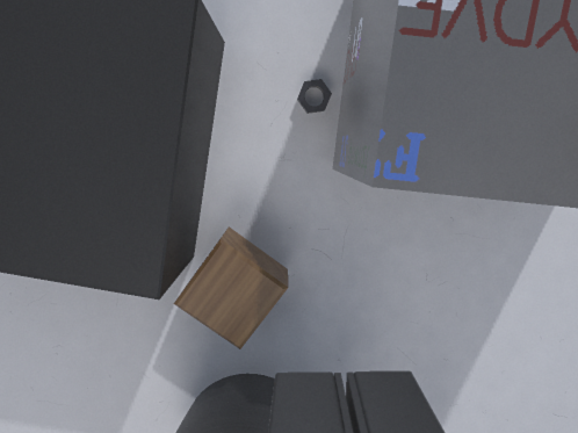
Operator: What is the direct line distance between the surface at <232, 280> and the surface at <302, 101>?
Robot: 0.082 m
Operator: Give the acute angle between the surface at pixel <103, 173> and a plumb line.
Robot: 90 degrees
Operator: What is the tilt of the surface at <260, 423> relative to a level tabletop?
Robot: 87 degrees
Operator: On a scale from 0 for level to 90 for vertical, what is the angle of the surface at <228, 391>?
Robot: 85 degrees
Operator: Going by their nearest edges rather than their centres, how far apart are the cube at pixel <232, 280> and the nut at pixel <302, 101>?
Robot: 0.061 m
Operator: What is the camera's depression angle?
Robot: 82 degrees
